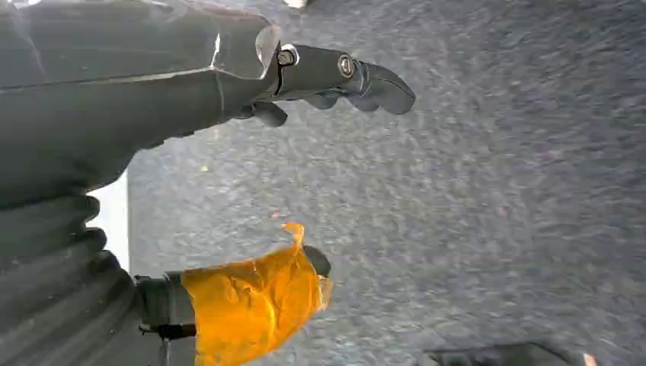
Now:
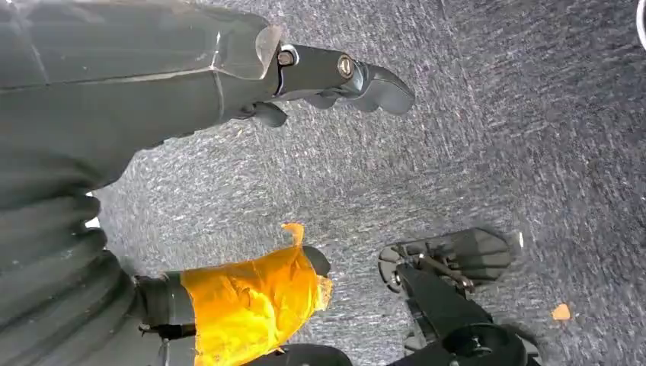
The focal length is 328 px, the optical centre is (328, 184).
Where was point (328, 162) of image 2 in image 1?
[362, 251]
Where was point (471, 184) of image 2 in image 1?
[521, 289]
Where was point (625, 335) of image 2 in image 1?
out of view
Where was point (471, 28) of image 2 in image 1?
[511, 127]
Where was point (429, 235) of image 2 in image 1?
[474, 345]
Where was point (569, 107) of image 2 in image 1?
[631, 210]
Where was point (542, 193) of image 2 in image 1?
[609, 307]
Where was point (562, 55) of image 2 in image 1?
[615, 156]
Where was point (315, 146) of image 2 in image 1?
[349, 234]
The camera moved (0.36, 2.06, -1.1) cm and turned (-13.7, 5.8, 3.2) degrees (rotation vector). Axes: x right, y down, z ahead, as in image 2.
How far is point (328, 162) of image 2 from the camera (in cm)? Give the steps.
Match in image 1: (362, 251)
Lens distortion: small
Corrected for the turn = (362, 251) rotated by (13.7, -5.8, -3.2) degrees = (330, 170)
Shift in y = 170 − 162 = 8 px, too small to triangulate
Depth by eye ≈ 69.8 cm
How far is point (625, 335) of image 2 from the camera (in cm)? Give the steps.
Match in image 1: out of view, so can't triangulate
Depth by eye ≈ 49.2 cm
